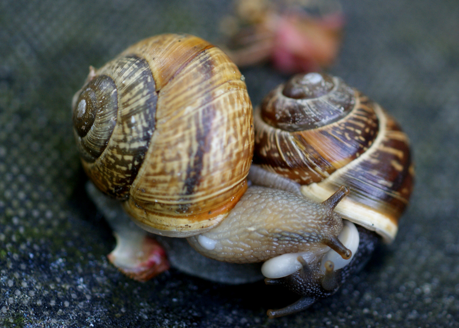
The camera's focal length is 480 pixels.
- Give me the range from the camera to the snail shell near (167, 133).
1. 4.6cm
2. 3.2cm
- 1
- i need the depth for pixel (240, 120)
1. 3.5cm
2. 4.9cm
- 2
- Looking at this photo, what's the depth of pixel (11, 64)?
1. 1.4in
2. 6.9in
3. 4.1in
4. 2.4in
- 4
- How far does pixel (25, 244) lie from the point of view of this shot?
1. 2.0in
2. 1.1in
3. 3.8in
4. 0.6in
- 1
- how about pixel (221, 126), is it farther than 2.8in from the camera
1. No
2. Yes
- 1
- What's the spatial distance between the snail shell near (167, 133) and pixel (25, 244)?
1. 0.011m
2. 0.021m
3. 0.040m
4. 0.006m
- 2
